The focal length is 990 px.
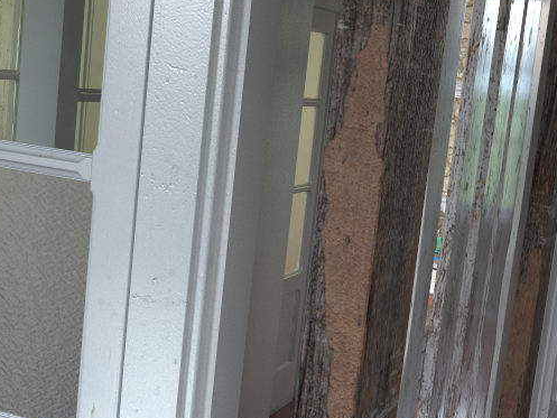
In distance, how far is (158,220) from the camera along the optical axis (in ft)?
4.66

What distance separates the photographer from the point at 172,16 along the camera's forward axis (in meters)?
1.38

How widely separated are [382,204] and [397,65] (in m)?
0.14

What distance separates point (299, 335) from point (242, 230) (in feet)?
13.0

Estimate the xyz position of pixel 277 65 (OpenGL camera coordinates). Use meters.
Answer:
(0.00, 0.62, -4.28)

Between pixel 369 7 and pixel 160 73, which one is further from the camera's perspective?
pixel 160 73

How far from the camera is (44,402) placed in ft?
5.13

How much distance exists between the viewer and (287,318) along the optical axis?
5159 mm

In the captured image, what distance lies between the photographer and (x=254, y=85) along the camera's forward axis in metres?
1.42

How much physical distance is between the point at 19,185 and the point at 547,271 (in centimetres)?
130

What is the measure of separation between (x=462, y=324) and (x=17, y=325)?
75 centimetres

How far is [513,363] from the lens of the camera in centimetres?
226

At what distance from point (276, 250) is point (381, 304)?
3.51 m

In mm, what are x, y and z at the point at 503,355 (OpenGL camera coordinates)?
(503, -328, -2189)

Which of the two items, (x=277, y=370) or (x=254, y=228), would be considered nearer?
(x=254, y=228)

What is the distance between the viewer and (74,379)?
1537 millimetres

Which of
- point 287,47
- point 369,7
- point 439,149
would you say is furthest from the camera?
point 287,47

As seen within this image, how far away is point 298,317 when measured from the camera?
207 inches

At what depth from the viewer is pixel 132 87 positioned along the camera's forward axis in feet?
4.69

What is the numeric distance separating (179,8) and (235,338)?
0.49 m

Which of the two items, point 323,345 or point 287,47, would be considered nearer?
point 323,345

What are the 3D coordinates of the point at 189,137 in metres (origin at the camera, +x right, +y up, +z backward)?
(-0.12, 0.10, -1.39)

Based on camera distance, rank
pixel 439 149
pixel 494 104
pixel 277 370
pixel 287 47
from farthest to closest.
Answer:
pixel 277 370
pixel 287 47
pixel 494 104
pixel 439 149
